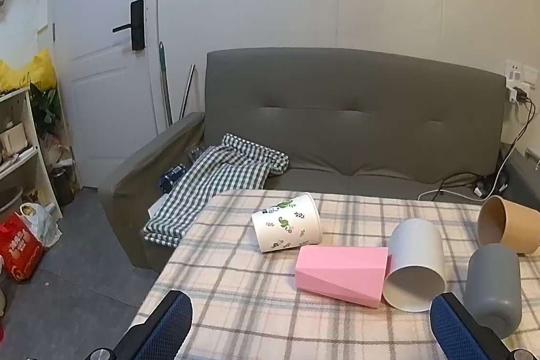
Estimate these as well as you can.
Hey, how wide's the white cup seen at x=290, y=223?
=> Something like 3.2 in.
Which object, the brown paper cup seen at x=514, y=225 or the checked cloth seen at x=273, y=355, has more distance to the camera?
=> The brown paper cup, I'd say.
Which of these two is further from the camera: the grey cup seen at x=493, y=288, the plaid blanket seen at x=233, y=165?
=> The plaid blanket is farther.
